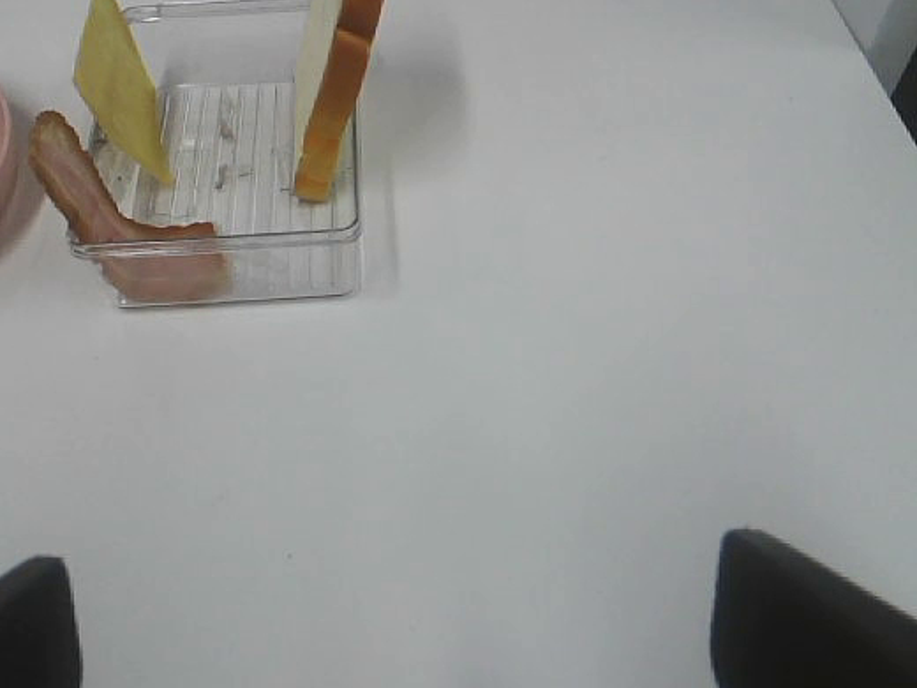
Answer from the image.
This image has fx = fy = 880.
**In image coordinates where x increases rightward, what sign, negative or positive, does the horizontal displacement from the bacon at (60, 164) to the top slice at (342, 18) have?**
Positive.

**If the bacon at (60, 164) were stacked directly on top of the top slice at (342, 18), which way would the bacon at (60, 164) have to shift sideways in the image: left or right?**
Right.

